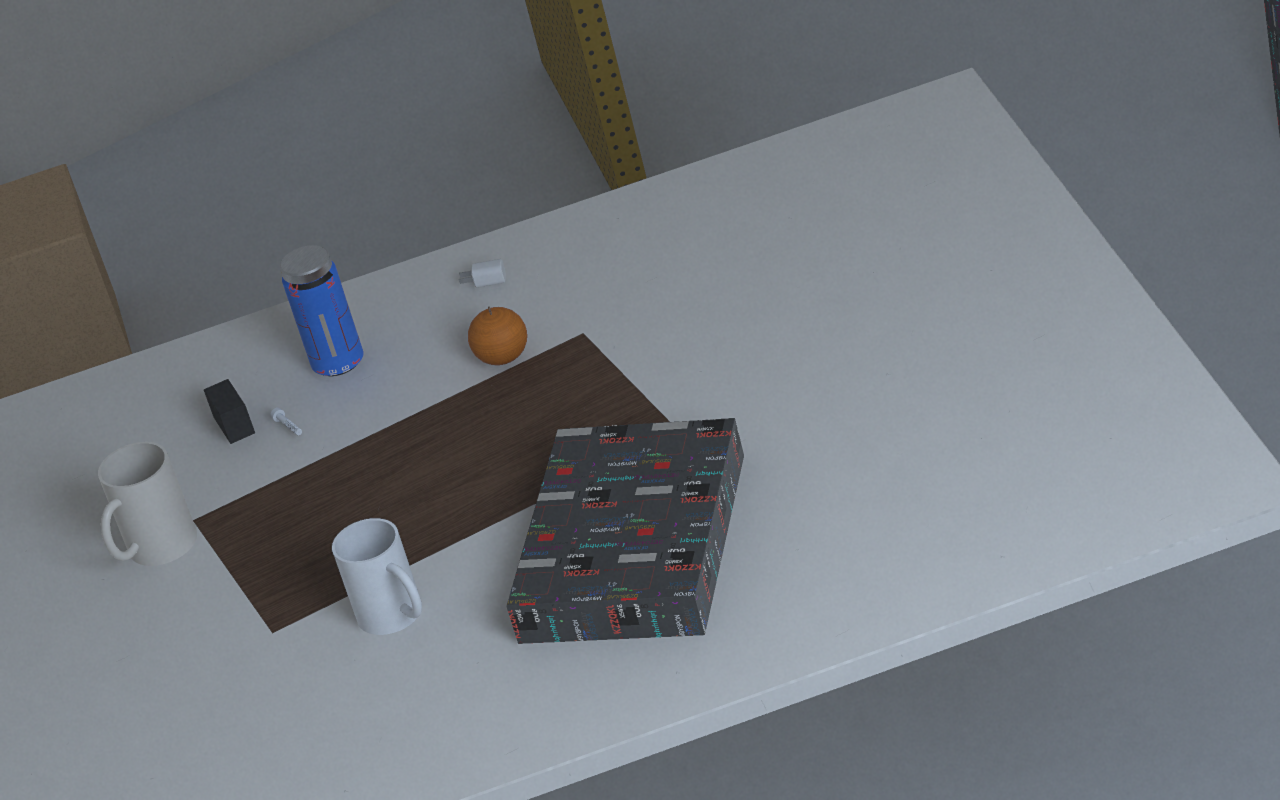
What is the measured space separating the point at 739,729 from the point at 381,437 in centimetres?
97.8

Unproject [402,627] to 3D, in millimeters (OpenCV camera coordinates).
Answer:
(-245, 234, 3416)

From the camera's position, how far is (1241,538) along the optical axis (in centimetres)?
328.8

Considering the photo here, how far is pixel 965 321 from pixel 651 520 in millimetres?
472

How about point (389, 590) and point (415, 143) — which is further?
point (415, 143)

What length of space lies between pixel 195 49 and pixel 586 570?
2.95 meters

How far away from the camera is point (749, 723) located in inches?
176.37

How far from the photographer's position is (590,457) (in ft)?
11.46

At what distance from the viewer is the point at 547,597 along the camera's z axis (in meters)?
3.32

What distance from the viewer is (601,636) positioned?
3.33 m

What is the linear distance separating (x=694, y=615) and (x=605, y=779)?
1200mm

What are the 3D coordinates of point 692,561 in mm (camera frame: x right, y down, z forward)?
(53, 162, 3321)

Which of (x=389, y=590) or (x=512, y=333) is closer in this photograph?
(x=389, y=590)

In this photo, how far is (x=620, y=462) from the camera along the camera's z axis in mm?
3474

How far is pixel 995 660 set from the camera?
4.47 metres

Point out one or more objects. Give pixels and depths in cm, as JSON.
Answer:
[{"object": "mug", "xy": [145, 505], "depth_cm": 354.3}, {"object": "box", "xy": [627, 532], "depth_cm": 337.9}]

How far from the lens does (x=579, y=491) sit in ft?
11.32

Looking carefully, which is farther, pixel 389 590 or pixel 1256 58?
pixel 1256 58
